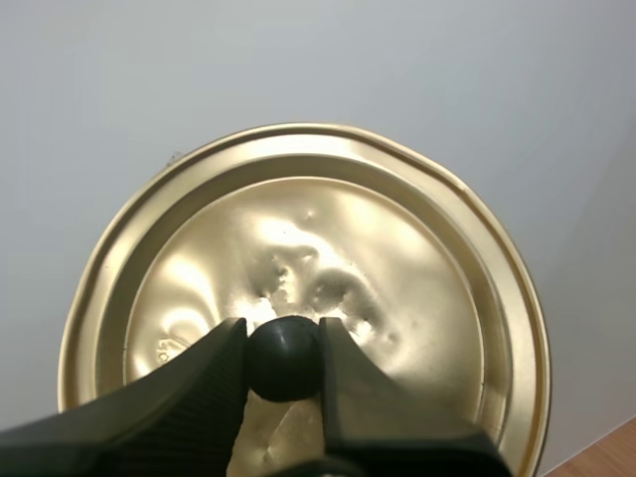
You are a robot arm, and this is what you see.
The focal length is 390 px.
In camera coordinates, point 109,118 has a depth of 0.305 metres.
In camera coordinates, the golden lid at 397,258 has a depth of 0.147 metres.
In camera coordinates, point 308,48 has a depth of 0.319 metres.
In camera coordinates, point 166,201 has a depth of 0.147 metres.
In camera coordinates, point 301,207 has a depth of 0.152 metres.
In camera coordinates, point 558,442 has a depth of 0.527 metres.
